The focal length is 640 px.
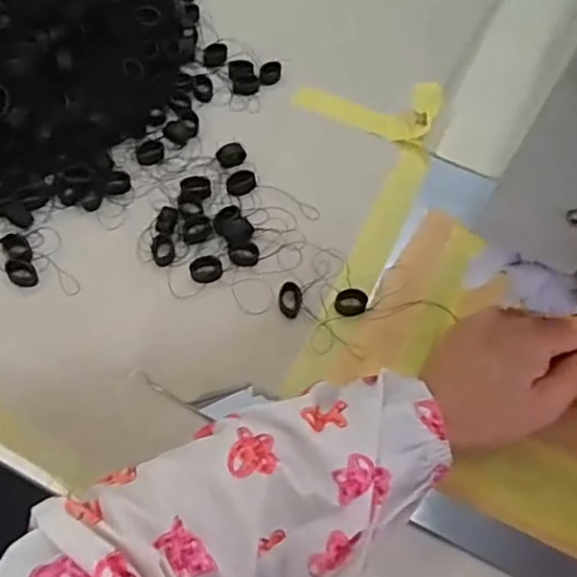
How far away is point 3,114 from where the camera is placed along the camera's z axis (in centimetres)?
42.3

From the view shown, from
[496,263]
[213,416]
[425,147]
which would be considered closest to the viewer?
[496,263]

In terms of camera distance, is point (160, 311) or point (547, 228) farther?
point (160, 311)

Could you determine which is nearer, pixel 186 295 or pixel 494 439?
pixel 494 439

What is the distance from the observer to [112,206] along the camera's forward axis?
44.0 centimetres

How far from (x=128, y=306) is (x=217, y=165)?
12.7 cm

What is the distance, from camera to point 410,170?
0.47m

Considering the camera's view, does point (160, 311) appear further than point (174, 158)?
No

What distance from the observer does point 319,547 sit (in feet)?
0.96

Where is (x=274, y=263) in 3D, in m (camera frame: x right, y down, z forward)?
(-0.010, -0.017, 0.426)

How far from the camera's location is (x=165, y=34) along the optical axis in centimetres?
50.2

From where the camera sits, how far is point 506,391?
0.32m

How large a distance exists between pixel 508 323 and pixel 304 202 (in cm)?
16.9

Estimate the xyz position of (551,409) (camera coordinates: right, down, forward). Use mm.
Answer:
(133, 62, 329)

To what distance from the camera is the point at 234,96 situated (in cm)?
50.2

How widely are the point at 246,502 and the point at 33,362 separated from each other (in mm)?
171

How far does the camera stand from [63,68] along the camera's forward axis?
1.519 feet

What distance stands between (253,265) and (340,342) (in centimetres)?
7.8

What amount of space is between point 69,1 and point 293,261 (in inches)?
10.83

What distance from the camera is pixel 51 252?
1.371 feet

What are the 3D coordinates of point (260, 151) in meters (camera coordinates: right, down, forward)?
(-0.022, -0.100, 0.469)

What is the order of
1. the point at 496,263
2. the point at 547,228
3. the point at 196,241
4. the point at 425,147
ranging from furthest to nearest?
the point at 425,147 → the point at 196,241 → the point at 496,263 → the point at 547,228
